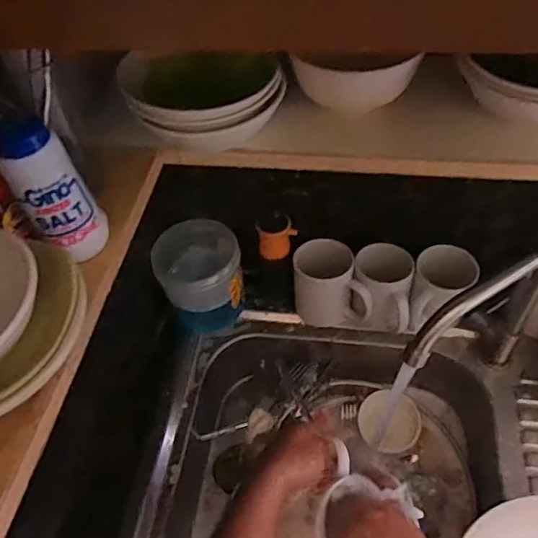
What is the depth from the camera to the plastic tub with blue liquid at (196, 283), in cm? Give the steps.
Edges: (198, 218), (198, 334)
Actual size parallel to the image plane ≈ 15.6 cm
Size in the image = 334 - 218 = 116 px
Focal length ≈ 500 px
Distance from the camera = focal length · actual size / size in the image = 500 · 15.6 / 116 = 67.2 cm
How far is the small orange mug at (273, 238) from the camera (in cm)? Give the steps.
Edges: (276, 210), (276, 260)
Actual size parallel to the image plane ≈ 6.9 cm
Size in the image = 260 - 210 = 50 px
Distance from the camera = focal length · actual size / size in the image = 500 · 6.9 / 50 = 69.0 cm
